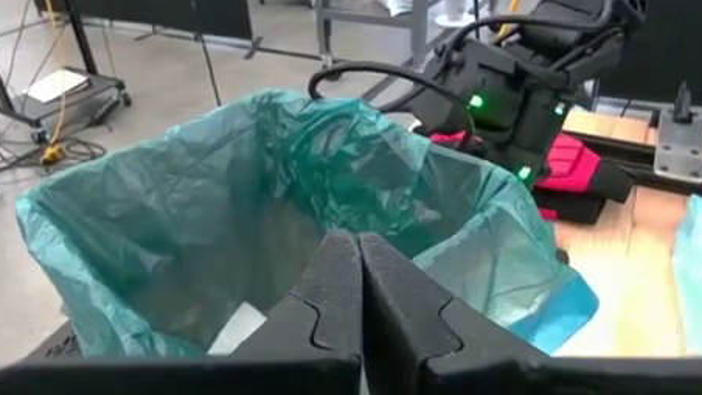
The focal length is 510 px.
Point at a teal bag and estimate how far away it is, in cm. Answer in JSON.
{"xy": [174, 229], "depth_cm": 32.6}
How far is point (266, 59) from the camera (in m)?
3.22
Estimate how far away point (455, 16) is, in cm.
333.3
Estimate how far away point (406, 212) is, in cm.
29.5
